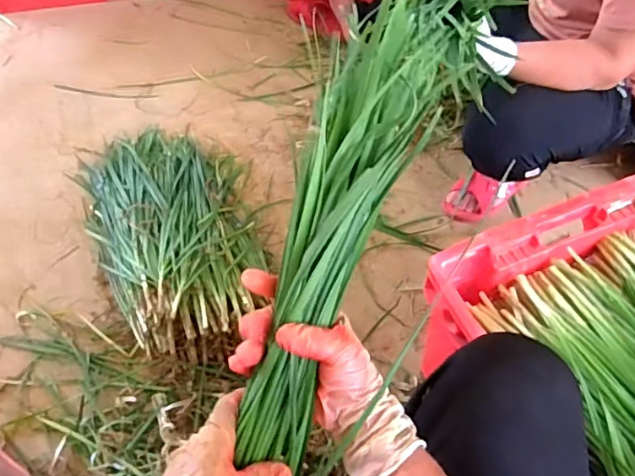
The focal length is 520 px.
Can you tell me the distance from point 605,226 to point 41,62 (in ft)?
4.729

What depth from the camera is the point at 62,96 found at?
134.2cm

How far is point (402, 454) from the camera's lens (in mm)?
403

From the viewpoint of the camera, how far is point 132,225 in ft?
3.198

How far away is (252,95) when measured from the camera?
53.57 inches

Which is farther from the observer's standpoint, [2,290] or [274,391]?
[2,290]

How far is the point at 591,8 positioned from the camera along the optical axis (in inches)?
32.21

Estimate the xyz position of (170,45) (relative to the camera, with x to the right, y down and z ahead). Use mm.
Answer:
(-418, -545, 1472)

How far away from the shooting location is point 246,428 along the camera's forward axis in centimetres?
43.0

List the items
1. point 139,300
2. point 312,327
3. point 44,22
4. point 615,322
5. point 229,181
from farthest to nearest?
point 44,22 > point 229,181 > point 139,300 > point 615,322 > point 312,327

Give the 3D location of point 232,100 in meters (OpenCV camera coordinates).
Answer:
(-0.221, -0.358, 1.351)

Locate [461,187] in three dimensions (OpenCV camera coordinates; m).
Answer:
(0.308, -0.108, 1.110)

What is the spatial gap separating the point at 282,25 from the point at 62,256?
90.7 cm

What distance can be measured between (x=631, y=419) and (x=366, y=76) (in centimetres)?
44.8

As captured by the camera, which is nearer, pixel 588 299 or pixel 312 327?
pixel 312 327

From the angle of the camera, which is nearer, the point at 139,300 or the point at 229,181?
the point at 139,300

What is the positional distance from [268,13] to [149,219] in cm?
87.7

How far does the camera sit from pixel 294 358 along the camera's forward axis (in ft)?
1.391

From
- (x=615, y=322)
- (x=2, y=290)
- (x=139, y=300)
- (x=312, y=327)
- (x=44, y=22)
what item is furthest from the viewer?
(x=44, y=22)

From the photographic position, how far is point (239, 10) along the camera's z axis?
1.577 m

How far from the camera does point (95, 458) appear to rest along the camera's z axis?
0.795 metres

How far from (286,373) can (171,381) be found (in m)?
0.534

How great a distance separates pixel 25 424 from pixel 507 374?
79.8cm
